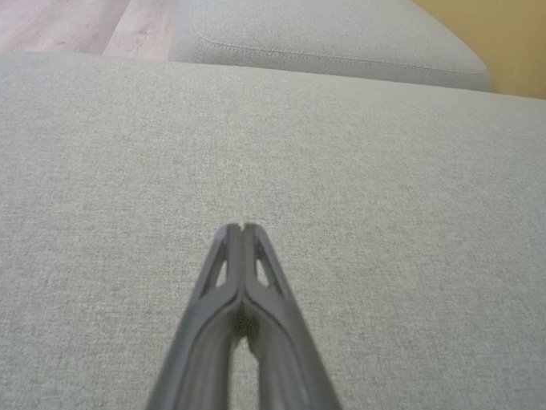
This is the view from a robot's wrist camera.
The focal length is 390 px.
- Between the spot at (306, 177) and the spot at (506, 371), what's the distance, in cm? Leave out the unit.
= 16.4
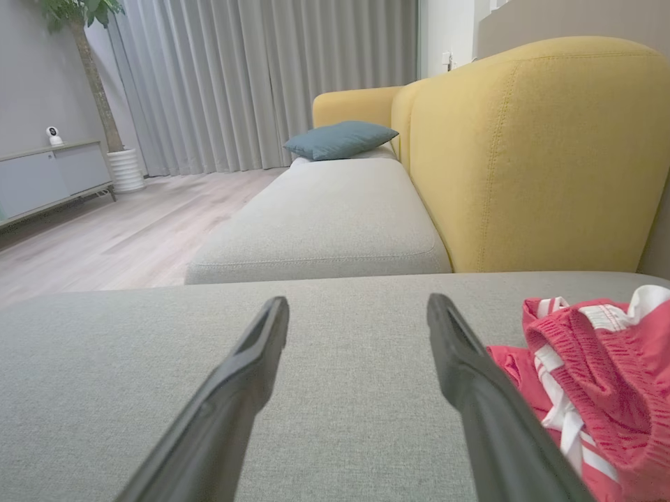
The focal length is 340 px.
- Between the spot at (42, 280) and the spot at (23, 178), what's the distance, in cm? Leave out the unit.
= 106.5
